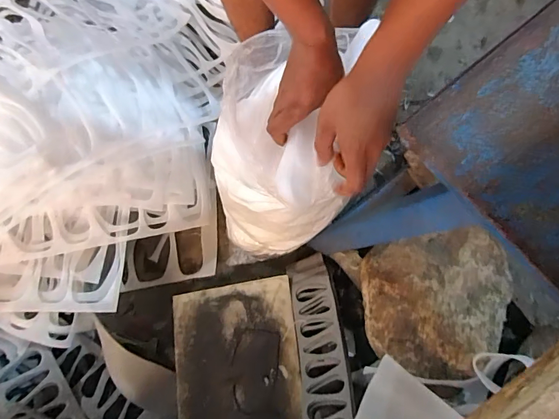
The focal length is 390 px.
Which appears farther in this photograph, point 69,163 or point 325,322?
point 325,322

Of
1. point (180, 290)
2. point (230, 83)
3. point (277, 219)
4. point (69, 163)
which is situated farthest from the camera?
point (180, 290)

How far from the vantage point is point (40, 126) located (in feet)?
2.21

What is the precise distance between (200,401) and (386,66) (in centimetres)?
71.4

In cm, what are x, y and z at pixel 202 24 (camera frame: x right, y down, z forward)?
(-18.7, -45.4, 94.9)

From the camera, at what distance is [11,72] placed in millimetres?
703

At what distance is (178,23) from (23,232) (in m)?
0.59

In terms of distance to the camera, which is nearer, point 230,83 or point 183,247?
point 230,83

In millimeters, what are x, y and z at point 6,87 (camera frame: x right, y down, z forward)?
(-472, -213, 687)

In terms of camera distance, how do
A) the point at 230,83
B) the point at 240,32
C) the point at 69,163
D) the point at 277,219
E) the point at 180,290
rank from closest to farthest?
1. the point at 230,83
2. the point at 277,219
3. the point at 69,163
4. the point at 240,32
5. the point at 180,290

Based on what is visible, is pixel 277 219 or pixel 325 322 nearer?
pixel 277 219

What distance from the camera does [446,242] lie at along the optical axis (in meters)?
0.70

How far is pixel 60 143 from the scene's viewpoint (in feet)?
2.22

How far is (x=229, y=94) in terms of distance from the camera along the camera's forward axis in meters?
0.51

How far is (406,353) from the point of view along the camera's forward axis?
2.158ft

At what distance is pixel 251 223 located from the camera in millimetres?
682

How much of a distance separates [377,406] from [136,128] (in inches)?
25.04

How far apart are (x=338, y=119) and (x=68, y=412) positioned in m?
0.73

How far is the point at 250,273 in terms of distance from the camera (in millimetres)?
877

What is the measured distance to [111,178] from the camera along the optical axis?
710 mm

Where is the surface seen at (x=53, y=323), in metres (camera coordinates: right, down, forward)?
(-0.417, 0.211, 0.747)

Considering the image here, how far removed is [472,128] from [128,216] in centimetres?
71.2

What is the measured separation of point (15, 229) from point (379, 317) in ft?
2.13
